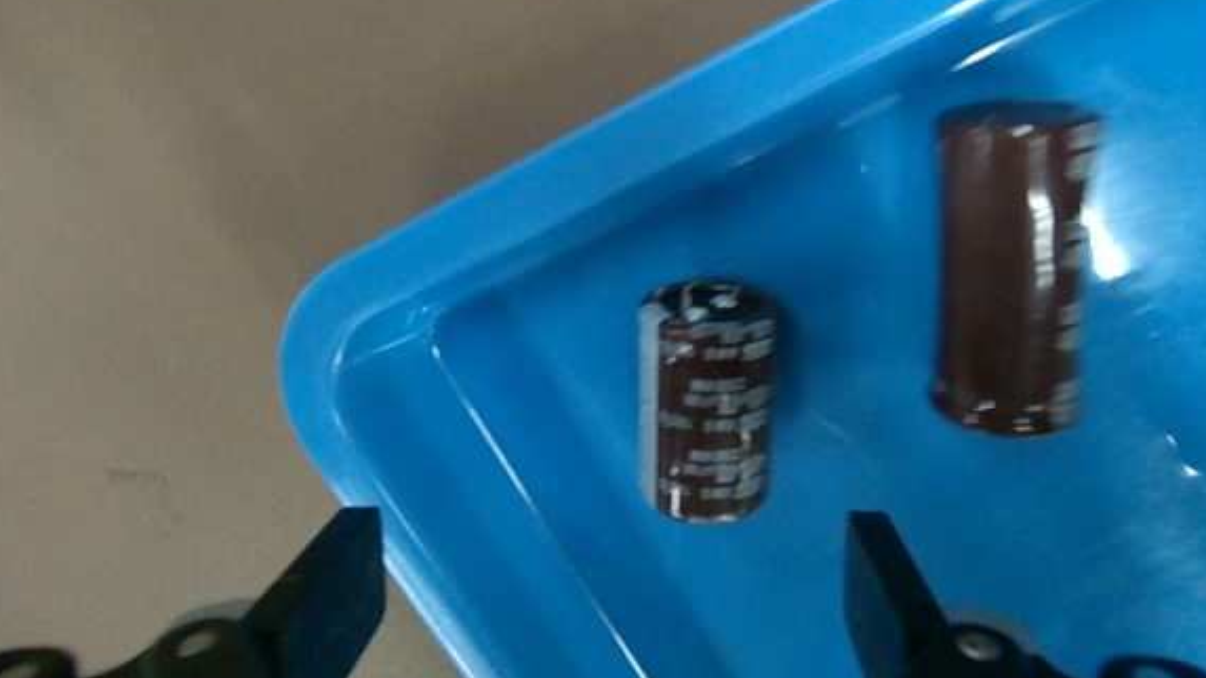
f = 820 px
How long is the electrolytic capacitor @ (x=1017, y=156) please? 63 millimetres.
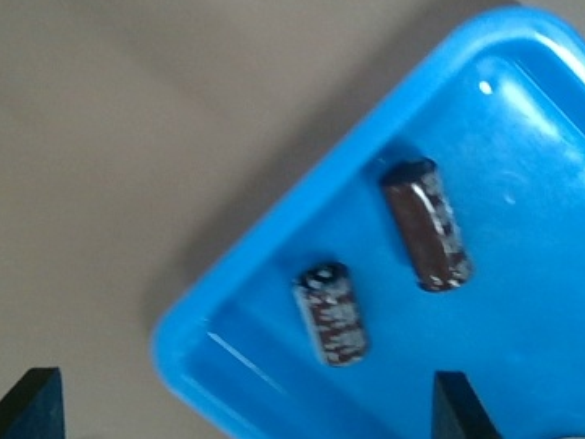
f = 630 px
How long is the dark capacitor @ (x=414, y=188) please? 66 millimetres.
